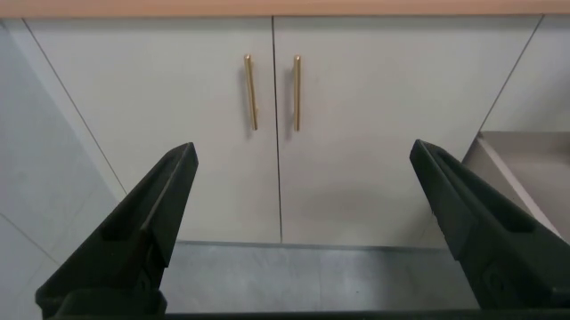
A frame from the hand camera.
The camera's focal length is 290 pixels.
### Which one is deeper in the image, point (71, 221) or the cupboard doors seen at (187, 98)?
point (71, 221)

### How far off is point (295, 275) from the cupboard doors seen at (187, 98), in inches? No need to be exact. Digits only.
26

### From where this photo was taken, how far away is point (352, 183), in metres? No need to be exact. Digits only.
0.68

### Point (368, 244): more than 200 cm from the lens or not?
no

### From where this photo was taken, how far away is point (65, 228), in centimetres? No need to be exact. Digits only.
61

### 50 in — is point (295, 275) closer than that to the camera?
yes

